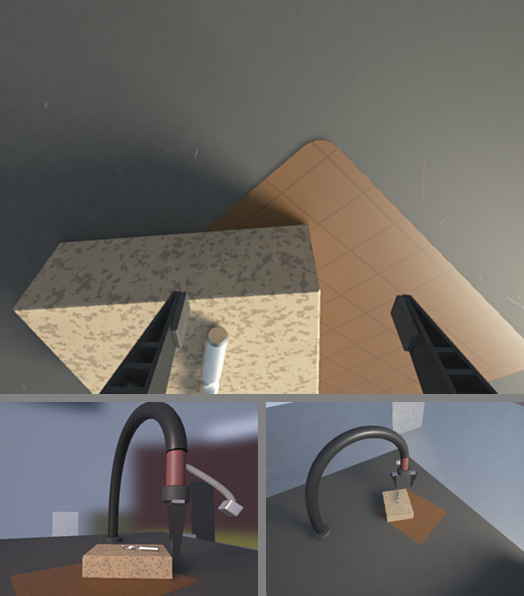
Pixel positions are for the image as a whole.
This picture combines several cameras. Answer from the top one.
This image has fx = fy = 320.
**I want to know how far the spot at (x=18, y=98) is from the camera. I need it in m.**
0.132 m

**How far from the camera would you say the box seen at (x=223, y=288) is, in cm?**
14.3 cm

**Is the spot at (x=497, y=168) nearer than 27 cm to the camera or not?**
yes

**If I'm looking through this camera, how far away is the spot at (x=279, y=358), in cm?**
17.1 cm

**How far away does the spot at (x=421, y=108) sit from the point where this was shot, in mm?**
134 mm

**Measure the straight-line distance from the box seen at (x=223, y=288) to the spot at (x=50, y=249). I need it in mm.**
114 mm

